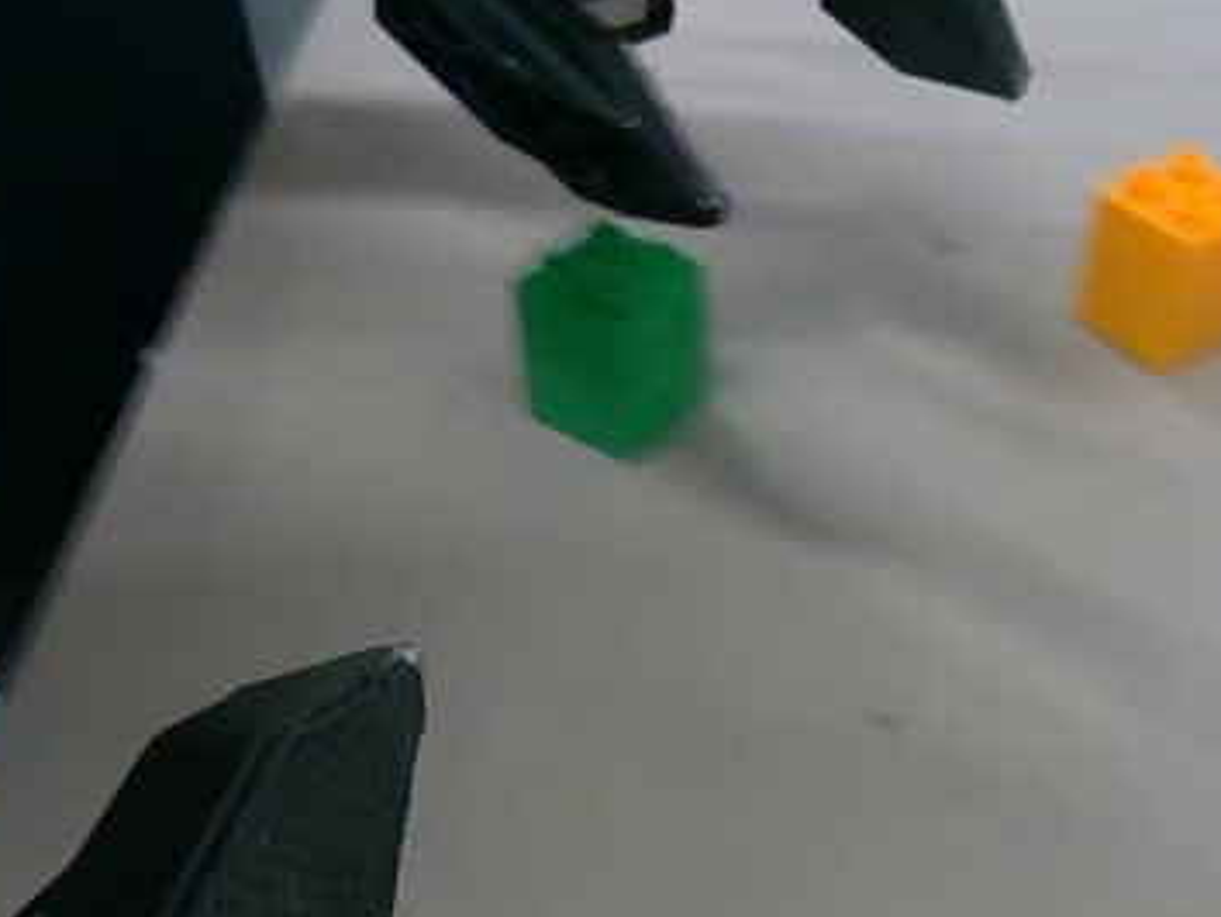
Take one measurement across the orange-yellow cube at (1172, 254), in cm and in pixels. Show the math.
Physical size ≈ 5.0 cm
Opposite edges: (1141, 362), (1202, 154)
Size in pixels = √((1202 - 1141)² + (362 - 154)²) = 217 px
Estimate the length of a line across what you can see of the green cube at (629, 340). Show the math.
Physical size ≈ 4.0 cm
Opposite edges: (522, 350), (708, 333)
Size in pixels = √((708 - 522)² + (350 - 333)²) = 187 px
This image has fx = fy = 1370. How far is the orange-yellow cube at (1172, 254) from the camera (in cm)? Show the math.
Depth = focal length · physical size / size in pixels = 1370 · 5.0 / 217 = 31.6 cm
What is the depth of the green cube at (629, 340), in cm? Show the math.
Depth = focal length · physical size / size in pixels = 1370 · 4.0 / 187 = 29.3 cm
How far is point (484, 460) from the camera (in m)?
0.298
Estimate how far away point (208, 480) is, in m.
0.292
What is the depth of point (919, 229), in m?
0.365
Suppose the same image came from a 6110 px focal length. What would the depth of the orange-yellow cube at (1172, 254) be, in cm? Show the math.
Depth = focal length · physical size / size in pixels = 6110 · 5.0 / 217 = 140.8 cm
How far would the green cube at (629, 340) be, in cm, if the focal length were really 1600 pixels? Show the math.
Depth = focal length · physical size / size in pixels = 1600 · 4.0 / 187 = 34.2 cm
